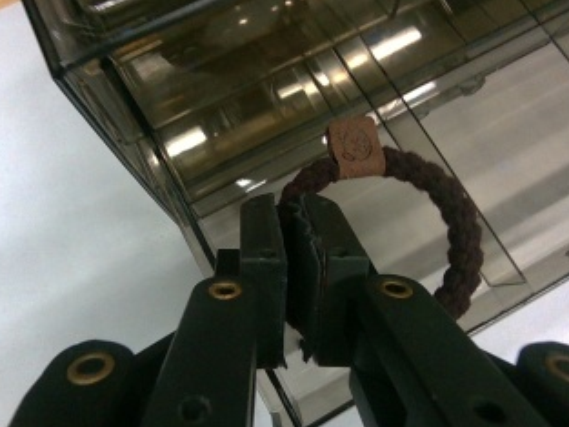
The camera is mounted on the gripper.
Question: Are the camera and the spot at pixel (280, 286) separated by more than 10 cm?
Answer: No.

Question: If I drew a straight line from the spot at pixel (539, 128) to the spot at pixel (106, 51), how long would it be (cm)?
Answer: 18.2 cm.

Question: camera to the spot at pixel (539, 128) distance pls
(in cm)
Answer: 18.2 cm.

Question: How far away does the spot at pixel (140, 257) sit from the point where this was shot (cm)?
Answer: 16.3 cm.

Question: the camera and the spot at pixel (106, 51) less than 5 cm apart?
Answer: No.

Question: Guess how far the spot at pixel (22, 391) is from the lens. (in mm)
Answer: 146 mm.

